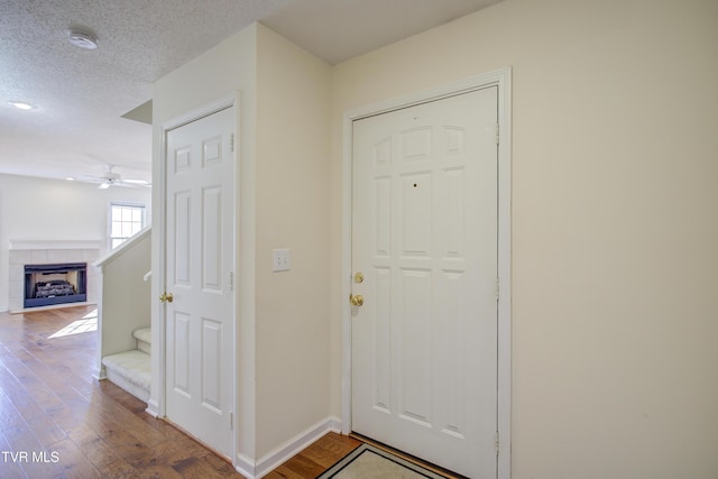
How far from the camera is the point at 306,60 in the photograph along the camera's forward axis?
2150 mm

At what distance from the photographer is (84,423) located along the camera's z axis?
2377 millimetres

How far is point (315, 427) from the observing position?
220 cm

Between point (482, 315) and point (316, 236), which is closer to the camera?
point (482, 315)

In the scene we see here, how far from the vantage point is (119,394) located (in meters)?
2.87

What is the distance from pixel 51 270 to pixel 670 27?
29.0 feet

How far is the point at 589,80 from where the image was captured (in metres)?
1.48

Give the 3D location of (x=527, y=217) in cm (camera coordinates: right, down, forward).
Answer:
(80, -11, 163)

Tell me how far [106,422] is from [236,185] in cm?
198

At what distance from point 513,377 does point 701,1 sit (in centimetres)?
170

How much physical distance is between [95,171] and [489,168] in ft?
21.2

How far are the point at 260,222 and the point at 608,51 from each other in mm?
1795

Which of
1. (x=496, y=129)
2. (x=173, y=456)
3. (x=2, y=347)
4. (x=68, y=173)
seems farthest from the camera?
(x=68, y=173)

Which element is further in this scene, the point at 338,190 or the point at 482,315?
the point at 338,190

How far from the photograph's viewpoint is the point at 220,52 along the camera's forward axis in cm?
204

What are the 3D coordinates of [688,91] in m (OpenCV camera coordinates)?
(1.25, -0.56, 1.30)

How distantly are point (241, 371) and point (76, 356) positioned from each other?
314 cm

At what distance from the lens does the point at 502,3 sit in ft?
5.53

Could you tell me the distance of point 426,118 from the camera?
1.93 meters

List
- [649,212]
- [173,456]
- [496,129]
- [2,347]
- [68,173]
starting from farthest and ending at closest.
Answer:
[68,173], [2,347], [173,456], [496,129], [649,212]

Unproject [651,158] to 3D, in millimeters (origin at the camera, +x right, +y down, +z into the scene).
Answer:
(1164, -322, 1361)

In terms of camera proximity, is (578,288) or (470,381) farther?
(470,381)

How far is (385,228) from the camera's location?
2.09 meters
